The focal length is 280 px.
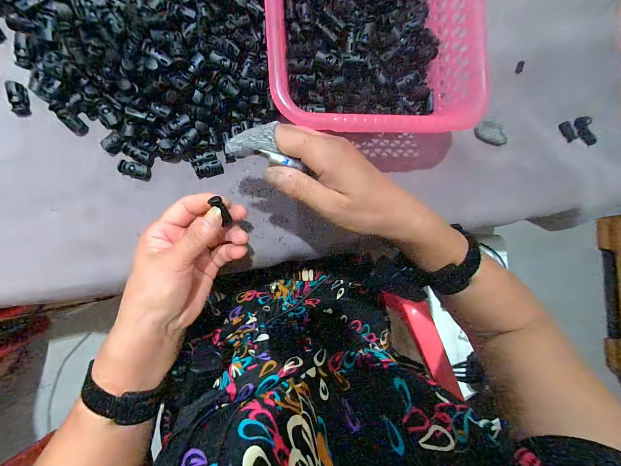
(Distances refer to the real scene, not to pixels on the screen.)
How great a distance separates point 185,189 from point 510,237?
70.2 cm

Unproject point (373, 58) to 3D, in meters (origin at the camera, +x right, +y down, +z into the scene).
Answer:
(0.063, -0.177, 0.280)

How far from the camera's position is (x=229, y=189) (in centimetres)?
30.3

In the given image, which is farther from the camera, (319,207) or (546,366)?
(546,366)

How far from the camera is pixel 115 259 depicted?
0.279 meters

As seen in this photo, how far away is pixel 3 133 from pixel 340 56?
1.074 ft

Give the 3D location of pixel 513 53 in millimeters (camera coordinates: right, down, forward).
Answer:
(300, -265, 408)

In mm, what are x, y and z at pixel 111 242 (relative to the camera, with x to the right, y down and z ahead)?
(-200, 10, 278)

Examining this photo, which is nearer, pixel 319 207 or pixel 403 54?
pixel 319 207

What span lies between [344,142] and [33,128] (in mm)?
300

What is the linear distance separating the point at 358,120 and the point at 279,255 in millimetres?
164

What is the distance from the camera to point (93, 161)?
0.275 meters

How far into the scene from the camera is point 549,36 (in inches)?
14.51

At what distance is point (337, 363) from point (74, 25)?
0.411 meters

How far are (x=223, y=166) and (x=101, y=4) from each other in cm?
17.9

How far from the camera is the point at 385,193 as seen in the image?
0.223 m

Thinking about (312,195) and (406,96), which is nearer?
(312,195)

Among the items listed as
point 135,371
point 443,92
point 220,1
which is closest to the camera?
point 135,371

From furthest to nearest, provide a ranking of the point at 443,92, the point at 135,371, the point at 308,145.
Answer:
the point at 443,92 > the point at 135,371 > the point at 308,145

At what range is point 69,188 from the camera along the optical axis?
27.1cm

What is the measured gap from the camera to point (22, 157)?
10.44 inches

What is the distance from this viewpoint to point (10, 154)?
264 mm

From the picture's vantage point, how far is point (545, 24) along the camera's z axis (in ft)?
1.228
